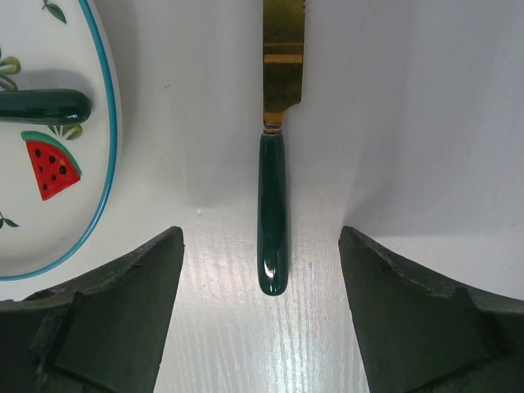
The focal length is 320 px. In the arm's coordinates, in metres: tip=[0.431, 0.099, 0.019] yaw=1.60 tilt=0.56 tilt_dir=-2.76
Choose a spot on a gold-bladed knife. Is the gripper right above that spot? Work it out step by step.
Gold-bladed knife: pixel (284, 15)
Going straight down, the gripper lands at: (262, 229)
Gap right in the picture ≈ 0.008 m
Gap up in the picture ≈ 0.090 m
Picture right, in the arm's axes = (cos(yaw), sin(yaw)) = (cos(1.60), sin(1.60)) = (-0.029, 1.000)
Picture up, in the arm's axes = (-sin(yaw), cos(yaw)) = (-1.000, -0.029)
Move = gap right × picture right + gap up × picture up = 0.008 × (-0.029, 1.000) + 0.090 × (-1.000, -0.029) = (-0.090, 0.005) m
Target = tip + move = (0.431, 0.099) + (-0.090, 0.005) = (0.341, 0.104) m
Length of the move = √((-0.090)² + 0.005²) = 0.090 m
Lined up (within 0.02 m)? 0.090 ≥ 0.02, so no
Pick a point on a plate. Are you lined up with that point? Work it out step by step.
Plate: pixel (57, 169)
Going straight down, the gripper lands at: (262, 229)
Gap right in the picture ≈ -0.107 m
Gap up in the picture ≈ 0.023 m
Picture right, in the arm's axes = (cos(yaw), sin(yaw)) = (cos(1.60), sin(1.60)) = (-0.029, 1.000)
Picture up, in the arm's axes = (-sin(yaw), cos(yaw)) = (-1.000, -0.029)
Move = gap right × picture right + gap up × picture up = -0.107 × (-0.029, 1.000) + 0.023 × (-1.000, -0.029) = (-0.020, -0.108) m
Target = tip + move = (0.431, 0.099) + (-0.020, -0.108) = (0.411, -0.009) m
Length of the move = √((-0.020)² + (-0.108)²) = 0.110 m
Lined up (within 0.02 m)? 0.110 ≥ 0.02, so no
